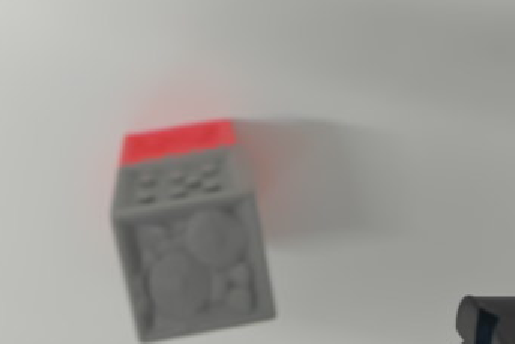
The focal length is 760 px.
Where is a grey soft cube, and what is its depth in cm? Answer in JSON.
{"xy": [185, 208], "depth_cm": 27.3}
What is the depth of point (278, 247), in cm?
39.0
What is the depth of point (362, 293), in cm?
39.6
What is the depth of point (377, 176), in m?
0.380
